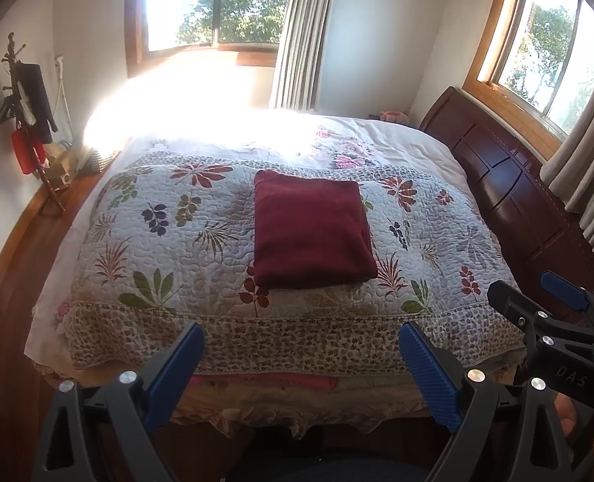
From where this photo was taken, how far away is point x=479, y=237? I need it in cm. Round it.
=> 68 cm
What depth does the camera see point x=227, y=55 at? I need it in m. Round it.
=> 1.62 m
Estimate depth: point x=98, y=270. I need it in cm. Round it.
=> 41 cm
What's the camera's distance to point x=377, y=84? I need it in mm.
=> 1860 mm
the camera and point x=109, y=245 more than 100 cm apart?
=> no
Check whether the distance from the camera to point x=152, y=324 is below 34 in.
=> yes
